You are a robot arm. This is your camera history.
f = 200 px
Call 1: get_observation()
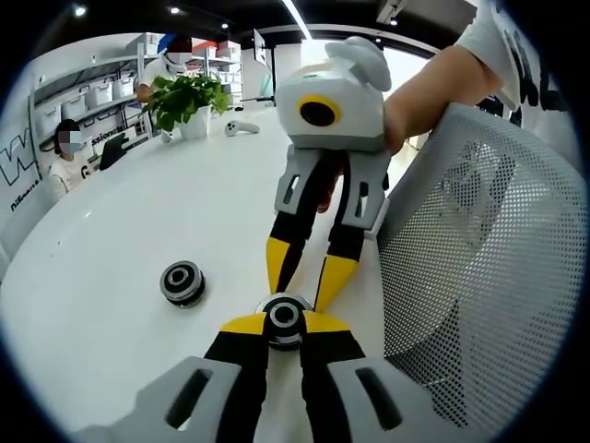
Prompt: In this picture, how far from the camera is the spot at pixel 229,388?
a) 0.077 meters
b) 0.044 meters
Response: b

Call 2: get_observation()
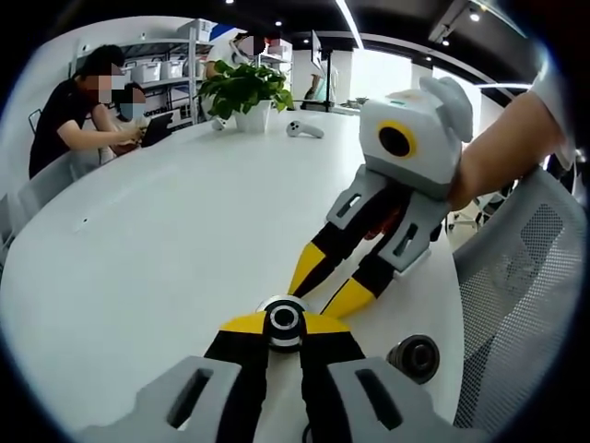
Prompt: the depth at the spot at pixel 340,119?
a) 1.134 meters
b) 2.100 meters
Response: a

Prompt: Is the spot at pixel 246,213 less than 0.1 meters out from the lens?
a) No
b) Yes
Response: a

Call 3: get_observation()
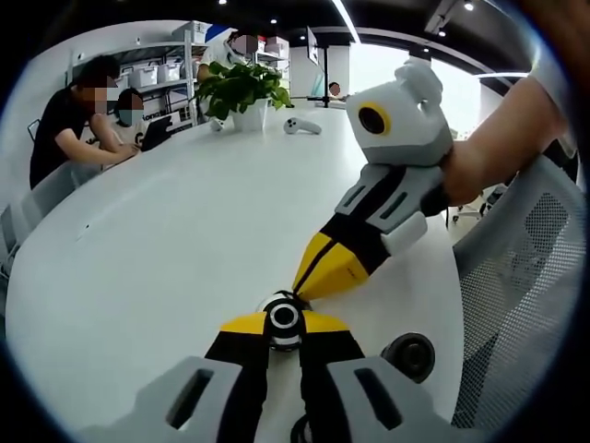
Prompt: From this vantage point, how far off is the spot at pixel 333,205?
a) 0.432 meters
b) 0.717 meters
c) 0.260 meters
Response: c

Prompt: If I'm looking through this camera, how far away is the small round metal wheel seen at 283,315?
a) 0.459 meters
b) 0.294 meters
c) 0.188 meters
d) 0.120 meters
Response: d

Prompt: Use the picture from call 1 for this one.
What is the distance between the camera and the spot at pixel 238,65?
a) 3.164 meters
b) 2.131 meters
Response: a

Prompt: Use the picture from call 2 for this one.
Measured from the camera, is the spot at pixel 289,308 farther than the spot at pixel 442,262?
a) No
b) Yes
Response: a

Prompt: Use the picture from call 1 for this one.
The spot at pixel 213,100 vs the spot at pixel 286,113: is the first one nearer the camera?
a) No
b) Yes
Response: a

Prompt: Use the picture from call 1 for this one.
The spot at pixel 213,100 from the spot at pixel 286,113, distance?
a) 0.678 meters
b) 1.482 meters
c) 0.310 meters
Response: a

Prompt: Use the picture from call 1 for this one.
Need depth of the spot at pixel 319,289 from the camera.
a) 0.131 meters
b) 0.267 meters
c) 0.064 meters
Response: a

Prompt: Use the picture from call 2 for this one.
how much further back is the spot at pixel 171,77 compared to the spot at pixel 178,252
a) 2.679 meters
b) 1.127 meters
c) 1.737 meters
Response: b

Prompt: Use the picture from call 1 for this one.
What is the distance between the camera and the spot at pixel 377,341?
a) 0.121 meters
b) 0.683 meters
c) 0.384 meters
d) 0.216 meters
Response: a

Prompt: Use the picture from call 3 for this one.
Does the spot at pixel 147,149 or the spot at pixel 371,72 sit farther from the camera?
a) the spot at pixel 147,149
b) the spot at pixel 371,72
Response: b

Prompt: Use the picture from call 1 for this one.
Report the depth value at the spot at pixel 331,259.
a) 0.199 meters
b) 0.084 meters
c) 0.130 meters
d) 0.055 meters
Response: c

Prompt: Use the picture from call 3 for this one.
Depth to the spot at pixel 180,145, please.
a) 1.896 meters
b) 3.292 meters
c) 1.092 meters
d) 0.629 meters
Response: d

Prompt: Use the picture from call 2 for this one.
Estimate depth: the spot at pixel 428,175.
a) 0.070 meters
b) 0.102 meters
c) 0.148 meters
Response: b

